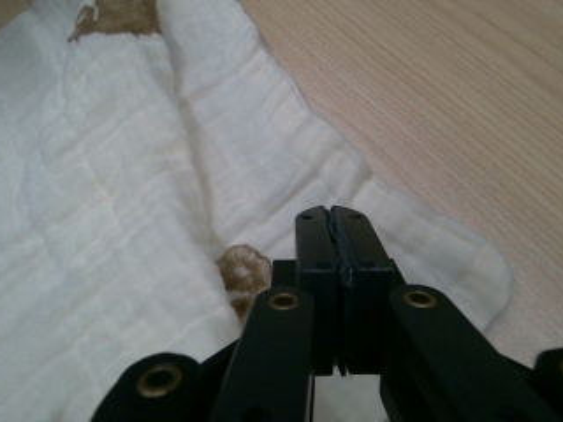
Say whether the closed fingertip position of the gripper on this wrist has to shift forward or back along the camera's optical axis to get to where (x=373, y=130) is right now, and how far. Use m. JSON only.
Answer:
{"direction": "forward", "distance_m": 0.040}

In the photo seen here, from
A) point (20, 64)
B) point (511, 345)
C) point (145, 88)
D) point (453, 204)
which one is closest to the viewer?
point (511, 345)

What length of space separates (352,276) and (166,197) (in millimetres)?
79

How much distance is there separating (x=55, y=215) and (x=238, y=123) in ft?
0.251

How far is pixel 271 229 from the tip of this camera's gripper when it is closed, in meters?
0.022

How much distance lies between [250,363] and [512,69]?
0.167m

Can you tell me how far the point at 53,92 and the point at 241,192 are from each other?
10.4 centimetres

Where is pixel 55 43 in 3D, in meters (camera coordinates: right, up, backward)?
(-0.111, 0.083, -0.190)

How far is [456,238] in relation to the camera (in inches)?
5.13

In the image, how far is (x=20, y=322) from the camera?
117 millimetres

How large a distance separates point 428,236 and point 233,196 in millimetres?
72

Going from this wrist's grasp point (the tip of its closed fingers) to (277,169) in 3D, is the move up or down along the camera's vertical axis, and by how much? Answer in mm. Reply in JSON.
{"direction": "up", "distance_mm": 22}

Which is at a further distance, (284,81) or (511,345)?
(284,81)

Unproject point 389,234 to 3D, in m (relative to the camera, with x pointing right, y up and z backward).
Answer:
(0.038, -0.008, -0.133)

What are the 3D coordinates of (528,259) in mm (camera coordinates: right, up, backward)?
(83, -16, -125)

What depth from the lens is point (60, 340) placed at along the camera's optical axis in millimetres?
110

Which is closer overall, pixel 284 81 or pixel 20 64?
pixel 284 81

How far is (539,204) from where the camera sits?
0.434 feet

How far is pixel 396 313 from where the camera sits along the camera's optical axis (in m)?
0.064

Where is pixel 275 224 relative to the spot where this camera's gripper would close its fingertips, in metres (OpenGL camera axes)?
(-0.015, 0.002, -0.017)

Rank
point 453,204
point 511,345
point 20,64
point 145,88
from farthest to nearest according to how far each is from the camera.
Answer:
point 20,64, point 145,88, point 453,204, point 511,345

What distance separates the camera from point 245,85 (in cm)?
16.8

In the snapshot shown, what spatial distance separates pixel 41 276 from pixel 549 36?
0.223 m

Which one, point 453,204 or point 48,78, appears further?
point 48,78

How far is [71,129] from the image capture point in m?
0.162

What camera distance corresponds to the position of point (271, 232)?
0.126 metres

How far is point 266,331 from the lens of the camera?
0.202ft
